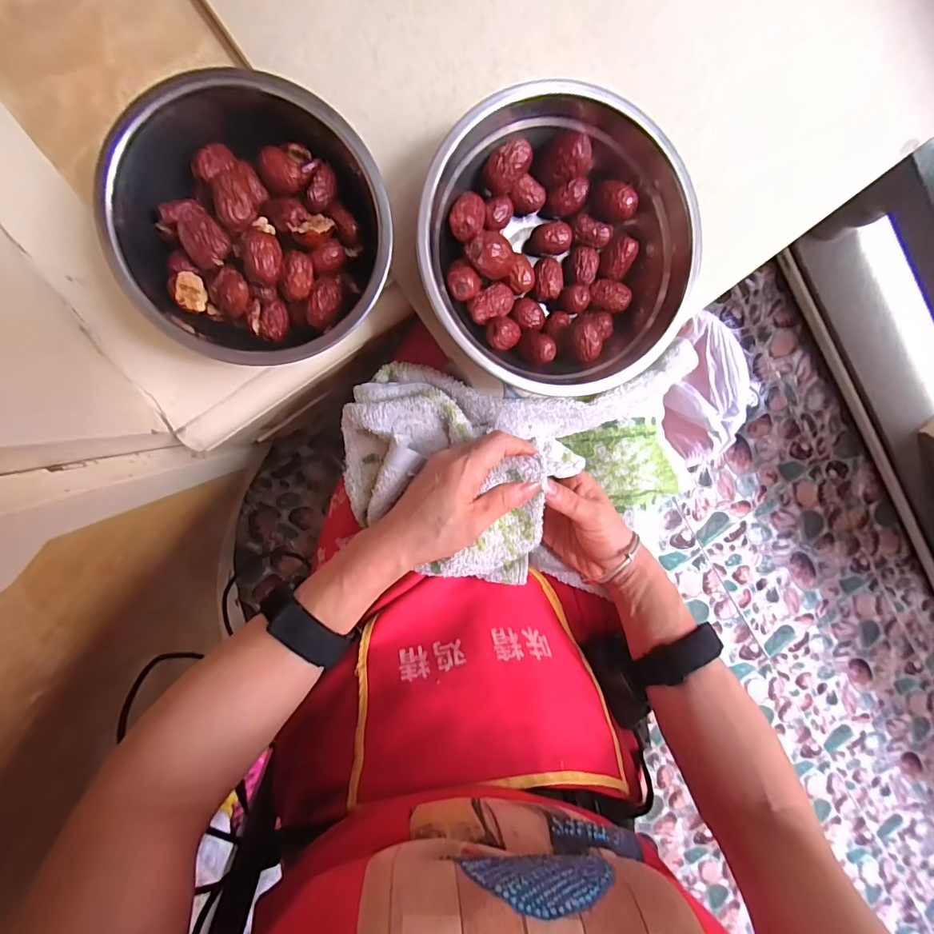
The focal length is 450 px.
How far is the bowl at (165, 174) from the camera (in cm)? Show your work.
Edges: (94, 215), (391, 215)
Real span ≈ 19.8 cm
Apparent span = 391 - 94 = 297 px
Distance = focal length * real span / apparent span = 450 * 19.8 / 297 = 30.0 cm
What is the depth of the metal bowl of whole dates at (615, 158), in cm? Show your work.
Edges: (559, 79), (559, 395)
Real span ≈ 22.9 cm
Apparent span = 395 - 79 = 316 px
Distance = focal length * real span / apparent span = 450 * 22.9 / 316 = 32.6 cm
